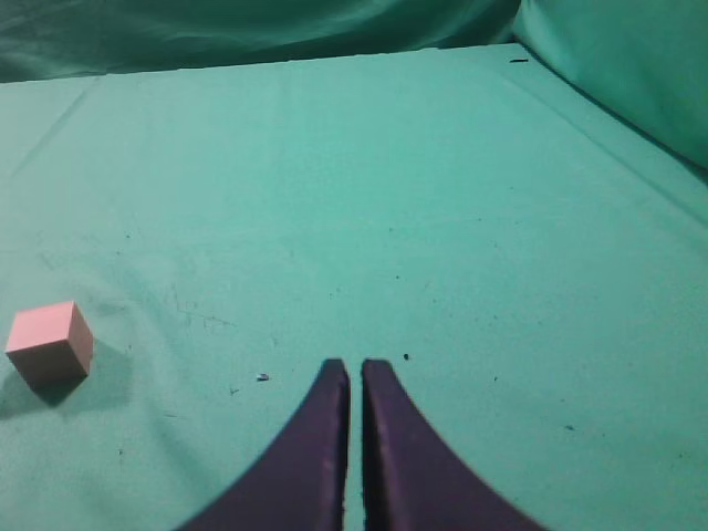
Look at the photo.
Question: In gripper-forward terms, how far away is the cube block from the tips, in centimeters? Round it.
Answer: It's 12 cm.

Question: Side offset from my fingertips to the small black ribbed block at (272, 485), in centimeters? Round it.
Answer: No small black ribbed block in view, so I can't say.

